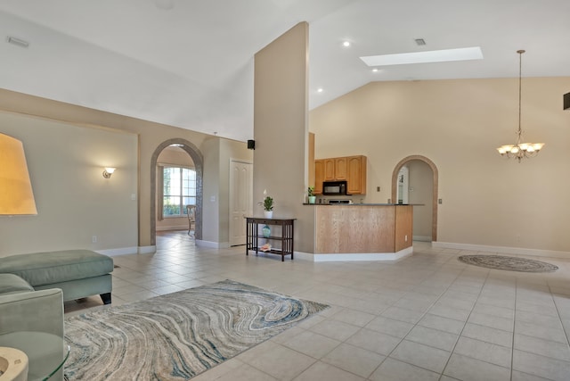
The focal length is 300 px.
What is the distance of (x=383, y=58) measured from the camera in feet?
22.8

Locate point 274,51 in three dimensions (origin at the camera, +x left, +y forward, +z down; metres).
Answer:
(0.21, 6.17, -2.85)

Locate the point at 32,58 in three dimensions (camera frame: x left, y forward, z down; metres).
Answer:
(3.61, 4.30, -1.88)

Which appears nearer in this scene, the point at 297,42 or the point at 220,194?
the point at 297,42

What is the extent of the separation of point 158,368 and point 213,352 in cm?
38

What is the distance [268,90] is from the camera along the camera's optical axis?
6.32 meters

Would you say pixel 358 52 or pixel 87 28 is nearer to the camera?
pixel 87 28

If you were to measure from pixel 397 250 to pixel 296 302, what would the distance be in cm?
326

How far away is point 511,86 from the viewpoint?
21.8 ft

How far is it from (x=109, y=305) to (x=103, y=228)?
3.16m

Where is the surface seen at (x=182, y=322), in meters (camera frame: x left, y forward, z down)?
(0.93, 2.73, 1.19)

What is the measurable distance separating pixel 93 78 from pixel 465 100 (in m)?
7.74

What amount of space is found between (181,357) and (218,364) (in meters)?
0.29

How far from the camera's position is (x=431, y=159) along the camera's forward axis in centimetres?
751

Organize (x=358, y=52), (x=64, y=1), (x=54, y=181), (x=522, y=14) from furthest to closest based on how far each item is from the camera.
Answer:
(x=358, y=52) > (x=54, y=181) > (x=522, y=14) > (x=64, y=1)

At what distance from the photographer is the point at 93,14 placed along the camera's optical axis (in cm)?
392

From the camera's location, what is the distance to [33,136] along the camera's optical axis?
16.2ft

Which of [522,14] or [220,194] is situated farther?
[220,194]

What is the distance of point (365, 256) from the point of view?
564 cm

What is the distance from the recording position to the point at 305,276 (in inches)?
175

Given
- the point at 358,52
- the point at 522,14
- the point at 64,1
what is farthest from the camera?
the point at 358,52

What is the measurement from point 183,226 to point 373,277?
8703 millimetres

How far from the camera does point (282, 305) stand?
3.19 metres
